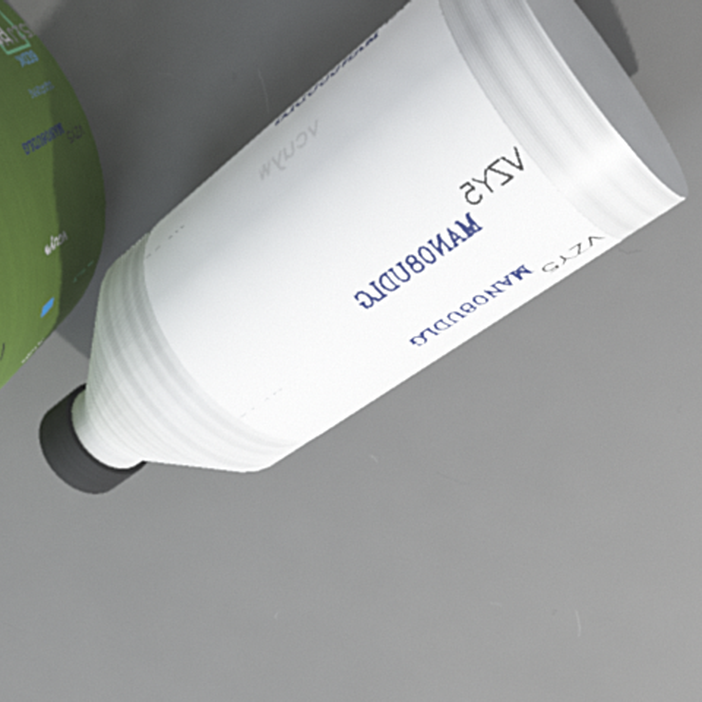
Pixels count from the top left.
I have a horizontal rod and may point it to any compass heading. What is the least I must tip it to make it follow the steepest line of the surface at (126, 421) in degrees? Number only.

31

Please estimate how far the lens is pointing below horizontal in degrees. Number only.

59

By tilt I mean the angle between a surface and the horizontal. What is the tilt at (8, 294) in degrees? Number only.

88

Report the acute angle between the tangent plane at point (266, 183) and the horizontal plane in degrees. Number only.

48

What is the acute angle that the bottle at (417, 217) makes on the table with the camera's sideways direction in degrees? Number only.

41

